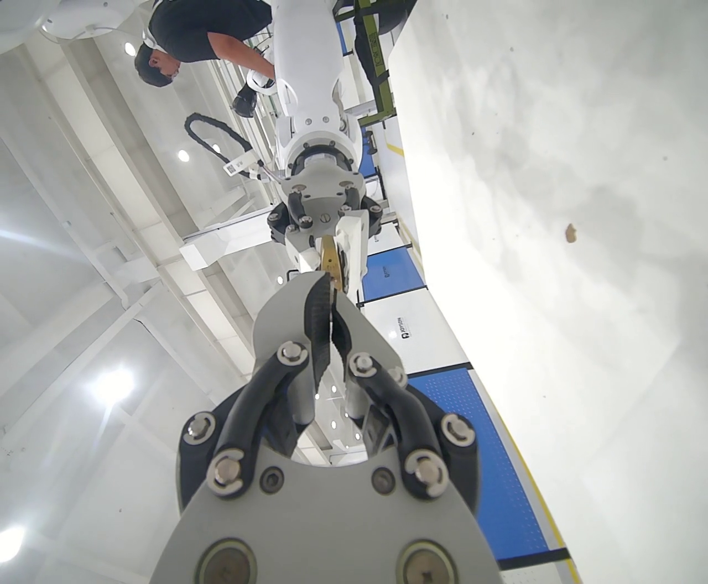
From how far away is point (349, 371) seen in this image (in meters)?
0.088

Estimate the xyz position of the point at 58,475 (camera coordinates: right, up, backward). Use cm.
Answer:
(-234.6, -153.2, -198.0)

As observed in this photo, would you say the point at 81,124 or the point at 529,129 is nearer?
the point at 529,129

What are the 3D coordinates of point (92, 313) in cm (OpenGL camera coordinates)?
(-255.7, -18.9, -266.0)

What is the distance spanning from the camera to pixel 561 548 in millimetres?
1373

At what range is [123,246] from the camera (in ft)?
10.694

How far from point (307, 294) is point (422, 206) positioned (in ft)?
1.890

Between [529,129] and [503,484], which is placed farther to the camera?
[503,484]

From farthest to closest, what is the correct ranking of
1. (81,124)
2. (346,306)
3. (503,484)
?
1. (81,124)
2. (503,484)
3. (346,306)

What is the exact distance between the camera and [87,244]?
2.826m

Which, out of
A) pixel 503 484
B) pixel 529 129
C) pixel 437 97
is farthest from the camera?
pixel 503 484

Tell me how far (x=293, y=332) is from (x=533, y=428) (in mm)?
369

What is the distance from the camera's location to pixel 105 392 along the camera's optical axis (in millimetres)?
2550

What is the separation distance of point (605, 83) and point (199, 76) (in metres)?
5.932

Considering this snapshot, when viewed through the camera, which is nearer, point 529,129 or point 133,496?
point 529,129

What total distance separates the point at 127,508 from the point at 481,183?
3796 millimetres

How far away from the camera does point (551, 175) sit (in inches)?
7.24

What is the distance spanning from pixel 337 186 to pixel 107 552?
3.733 m

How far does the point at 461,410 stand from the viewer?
7.478 ft

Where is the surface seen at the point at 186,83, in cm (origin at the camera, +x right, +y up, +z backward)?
(-243.9, 348.6, -412.0)

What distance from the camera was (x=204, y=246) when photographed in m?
3.761

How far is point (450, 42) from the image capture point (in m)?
0.270

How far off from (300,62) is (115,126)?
172.20 inches
